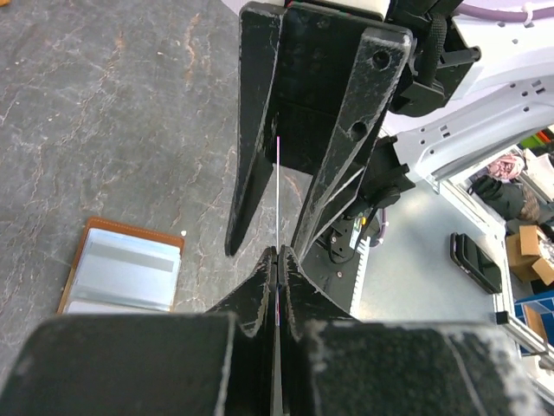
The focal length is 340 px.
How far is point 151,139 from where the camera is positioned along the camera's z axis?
438 millimetres

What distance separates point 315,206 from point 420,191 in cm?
68.6

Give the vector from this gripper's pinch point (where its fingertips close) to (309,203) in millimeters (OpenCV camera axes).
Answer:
(16, -23, 20)

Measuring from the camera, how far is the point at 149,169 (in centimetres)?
41.9

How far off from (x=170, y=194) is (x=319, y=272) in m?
0.239

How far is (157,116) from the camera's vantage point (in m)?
0.458

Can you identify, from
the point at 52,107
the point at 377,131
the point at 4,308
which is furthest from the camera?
the point at 52,107

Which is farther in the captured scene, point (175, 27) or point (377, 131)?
point (175, 27)

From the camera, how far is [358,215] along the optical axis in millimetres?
595

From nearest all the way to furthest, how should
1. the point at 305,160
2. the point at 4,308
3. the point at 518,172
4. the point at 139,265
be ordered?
the point at 305,160 < the point at 4,308 < the point at 139,265 < the point at 518,172

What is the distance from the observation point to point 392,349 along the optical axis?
0.031 m

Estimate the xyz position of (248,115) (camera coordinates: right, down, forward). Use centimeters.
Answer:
(-1.7, -4.6, 16.9)

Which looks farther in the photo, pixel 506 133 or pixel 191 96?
pixel 191 96

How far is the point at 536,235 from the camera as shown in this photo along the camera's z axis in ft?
9.356

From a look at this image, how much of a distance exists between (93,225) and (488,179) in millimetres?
1005

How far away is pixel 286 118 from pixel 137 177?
0.275 metres

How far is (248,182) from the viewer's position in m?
0.172

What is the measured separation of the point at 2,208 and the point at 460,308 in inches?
29.48

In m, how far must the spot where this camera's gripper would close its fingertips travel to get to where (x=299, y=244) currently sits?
0.023

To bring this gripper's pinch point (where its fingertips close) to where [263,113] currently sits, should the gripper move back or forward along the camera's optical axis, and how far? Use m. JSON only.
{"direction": "forward", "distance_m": 0.019}

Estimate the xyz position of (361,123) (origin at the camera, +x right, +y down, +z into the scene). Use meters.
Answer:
(0.038, -0.041, 0.163)

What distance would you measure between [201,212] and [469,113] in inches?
14.23

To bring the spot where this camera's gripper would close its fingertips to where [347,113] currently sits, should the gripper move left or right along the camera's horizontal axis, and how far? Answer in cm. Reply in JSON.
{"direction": "right", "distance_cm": 3.3}

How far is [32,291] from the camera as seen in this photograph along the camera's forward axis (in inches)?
11.93

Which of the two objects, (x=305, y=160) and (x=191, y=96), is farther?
(x=191, y=96)

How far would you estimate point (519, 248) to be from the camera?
2.819 metres

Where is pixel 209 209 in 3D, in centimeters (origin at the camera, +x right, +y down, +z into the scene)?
(-9.6, 0.0, 44.4)
